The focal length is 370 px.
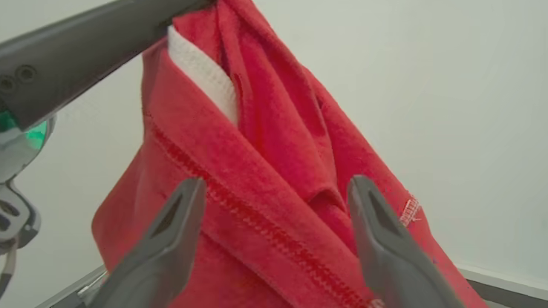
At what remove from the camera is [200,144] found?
0.13 meters

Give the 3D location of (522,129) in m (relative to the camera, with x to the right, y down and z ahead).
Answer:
(0.364, -0.037, 0.510)

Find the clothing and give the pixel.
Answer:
(290, 128)

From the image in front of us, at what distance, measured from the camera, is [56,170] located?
790 millimetres

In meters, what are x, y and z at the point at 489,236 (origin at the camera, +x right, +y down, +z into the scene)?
(0.371, 0.140, 0.594)

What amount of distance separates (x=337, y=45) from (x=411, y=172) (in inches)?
10.47

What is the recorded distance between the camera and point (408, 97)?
0.61 meters

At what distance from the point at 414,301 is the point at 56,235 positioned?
91.3 centimetres

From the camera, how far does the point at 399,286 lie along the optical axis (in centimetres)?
7.0

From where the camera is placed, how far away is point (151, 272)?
0.255 ft

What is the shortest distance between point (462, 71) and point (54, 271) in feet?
2.99

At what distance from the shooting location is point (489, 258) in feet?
1.99

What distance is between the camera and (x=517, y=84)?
1.626 ft

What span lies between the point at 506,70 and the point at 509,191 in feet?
0.62

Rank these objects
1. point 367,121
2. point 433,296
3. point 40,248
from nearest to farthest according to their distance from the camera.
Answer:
point 433,296 < point 367,121 < point 40,248

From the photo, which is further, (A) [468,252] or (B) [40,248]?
(B) [40,248]

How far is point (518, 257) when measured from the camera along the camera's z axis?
57.4cm

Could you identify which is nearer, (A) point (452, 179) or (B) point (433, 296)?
(B) point (433, 296)
